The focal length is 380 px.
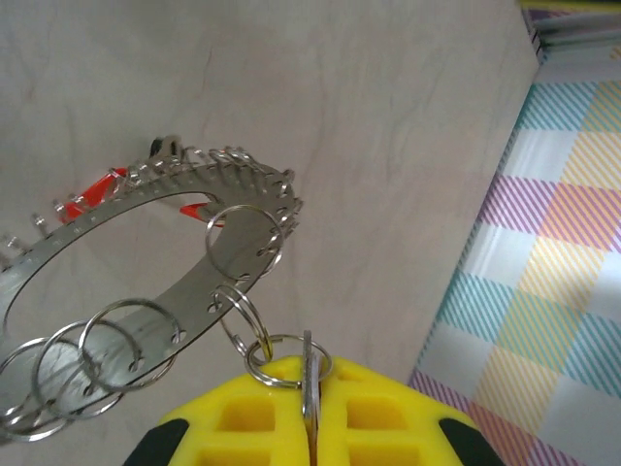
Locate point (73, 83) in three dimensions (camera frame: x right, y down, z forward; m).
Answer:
(-0.135, -0.087, 0.218)

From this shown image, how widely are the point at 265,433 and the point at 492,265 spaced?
1.998 feet

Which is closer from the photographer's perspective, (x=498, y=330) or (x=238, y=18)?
(x=238, y=18)

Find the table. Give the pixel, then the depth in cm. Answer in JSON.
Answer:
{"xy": [320, 87], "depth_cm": 33.6}

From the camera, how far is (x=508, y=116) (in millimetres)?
587

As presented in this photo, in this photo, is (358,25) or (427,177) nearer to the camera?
(358,25)

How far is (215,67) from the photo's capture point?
271 mm

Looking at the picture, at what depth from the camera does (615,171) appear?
0.531 m

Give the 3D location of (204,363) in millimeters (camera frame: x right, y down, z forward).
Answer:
(-87, 111, 326)

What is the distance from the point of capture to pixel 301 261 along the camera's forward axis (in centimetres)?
37.0

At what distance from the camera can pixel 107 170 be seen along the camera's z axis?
0.790 ft

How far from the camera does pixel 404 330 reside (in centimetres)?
53.0

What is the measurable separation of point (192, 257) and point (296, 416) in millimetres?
247

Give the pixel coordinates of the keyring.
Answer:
(238,244)

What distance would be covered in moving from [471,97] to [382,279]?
26.9cm

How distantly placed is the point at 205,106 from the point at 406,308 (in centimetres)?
37.8

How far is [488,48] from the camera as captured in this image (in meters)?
0.501

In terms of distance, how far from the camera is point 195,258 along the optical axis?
0.973 ft

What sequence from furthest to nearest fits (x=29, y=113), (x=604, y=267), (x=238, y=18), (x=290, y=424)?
(x=604, y=267), (x=238, y=18), (x=29, y=113), (x=290, y=424)
